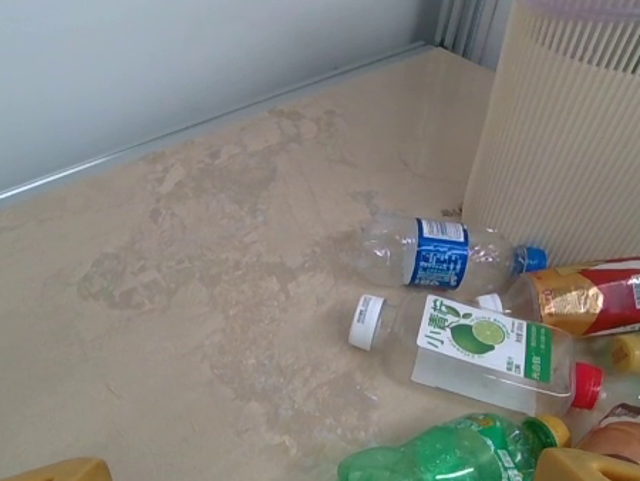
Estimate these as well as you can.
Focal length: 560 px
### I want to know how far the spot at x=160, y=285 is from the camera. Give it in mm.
459 millimeters

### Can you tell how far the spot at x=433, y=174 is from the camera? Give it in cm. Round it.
61 centimeters

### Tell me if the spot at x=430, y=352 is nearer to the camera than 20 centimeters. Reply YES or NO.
NO

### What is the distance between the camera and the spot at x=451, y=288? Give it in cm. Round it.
46 centimeters

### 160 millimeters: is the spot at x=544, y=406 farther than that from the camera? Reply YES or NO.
YES

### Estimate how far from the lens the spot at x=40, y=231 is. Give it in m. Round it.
0.49 meters

